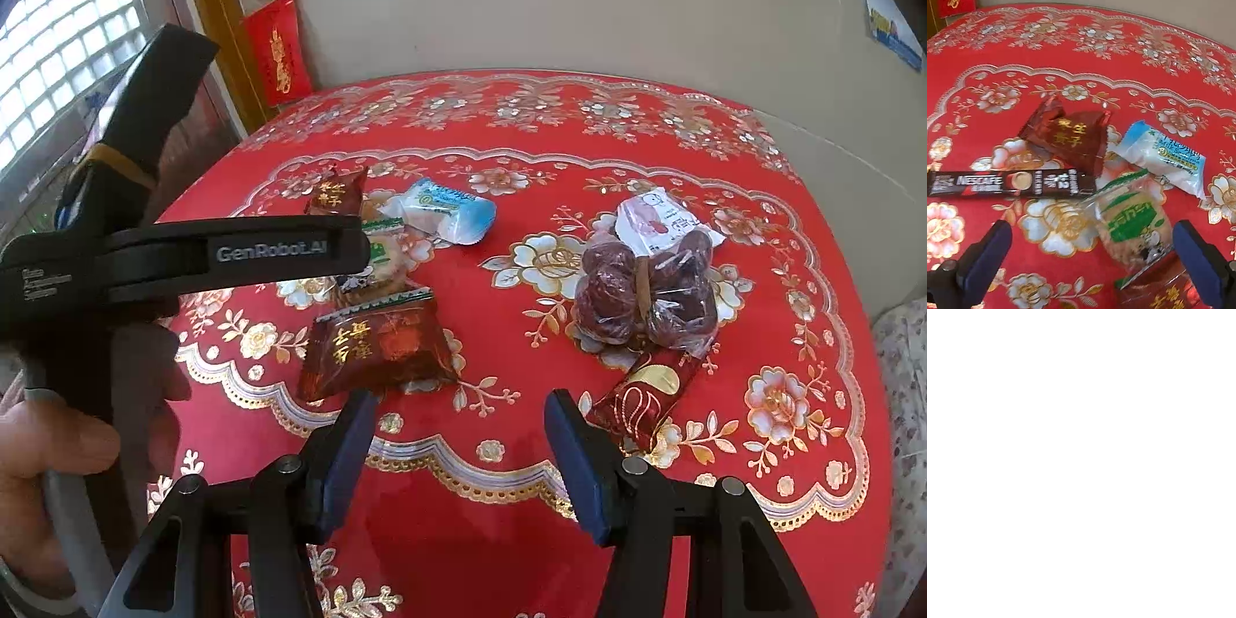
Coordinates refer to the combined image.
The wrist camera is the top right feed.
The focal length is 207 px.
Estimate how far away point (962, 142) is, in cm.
17.0
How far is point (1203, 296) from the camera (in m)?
0.065
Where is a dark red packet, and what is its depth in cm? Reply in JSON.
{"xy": [1157, 299], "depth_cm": 10.2}
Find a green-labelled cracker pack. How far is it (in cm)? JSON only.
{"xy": [1131, 228], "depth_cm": 12.0}
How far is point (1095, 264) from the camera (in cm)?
13.2
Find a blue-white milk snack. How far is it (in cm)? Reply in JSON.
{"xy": [1162, 157], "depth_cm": 15.7}
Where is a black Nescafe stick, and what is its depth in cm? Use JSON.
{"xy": [1007, 183], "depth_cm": 14.5}
